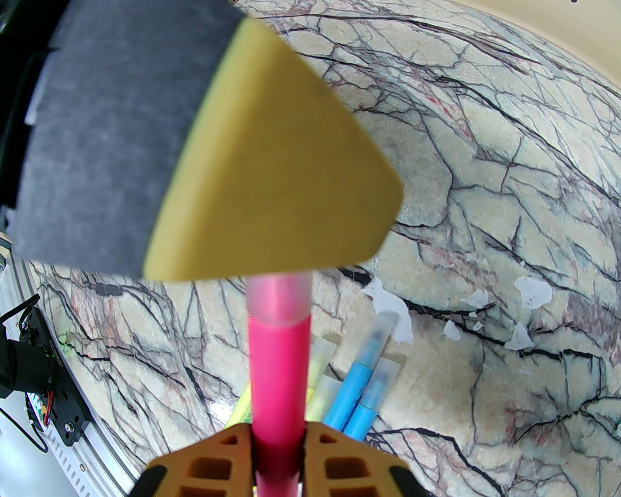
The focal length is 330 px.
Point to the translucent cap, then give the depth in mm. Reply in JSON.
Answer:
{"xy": [278, 299], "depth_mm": 67}

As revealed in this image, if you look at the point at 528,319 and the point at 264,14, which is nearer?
the point at 528,319

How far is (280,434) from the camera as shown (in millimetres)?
76

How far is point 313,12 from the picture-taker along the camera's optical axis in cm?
37.8

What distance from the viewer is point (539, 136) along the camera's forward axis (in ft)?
0.693

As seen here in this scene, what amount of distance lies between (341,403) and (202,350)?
0.121 metres

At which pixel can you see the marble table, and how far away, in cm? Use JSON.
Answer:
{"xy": [485, 219], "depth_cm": 21.1}

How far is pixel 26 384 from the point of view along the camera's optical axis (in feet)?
0.836

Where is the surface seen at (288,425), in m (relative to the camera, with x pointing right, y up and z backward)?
(0.002, -0.045, -0.076)

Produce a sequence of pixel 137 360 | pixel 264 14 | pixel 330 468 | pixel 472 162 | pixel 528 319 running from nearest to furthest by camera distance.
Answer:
pixel 330 468 < pixel 528 319 < pixel 472 162 < pixel 137 360 < pixel 264 14

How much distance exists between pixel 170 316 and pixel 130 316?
5.2cm

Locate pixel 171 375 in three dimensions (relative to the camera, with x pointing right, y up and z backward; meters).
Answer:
(-0.093, -0.107, -0.255)

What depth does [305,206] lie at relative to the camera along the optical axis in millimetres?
44

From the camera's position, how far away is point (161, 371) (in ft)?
0.852

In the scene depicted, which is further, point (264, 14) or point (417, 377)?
point (264, 14)

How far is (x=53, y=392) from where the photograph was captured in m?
0.283

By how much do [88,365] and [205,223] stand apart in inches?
13.66

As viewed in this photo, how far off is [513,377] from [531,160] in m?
0.182

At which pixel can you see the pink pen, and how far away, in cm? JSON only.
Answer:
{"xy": [278, 379], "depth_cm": 7.2}

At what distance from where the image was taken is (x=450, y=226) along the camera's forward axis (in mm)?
220
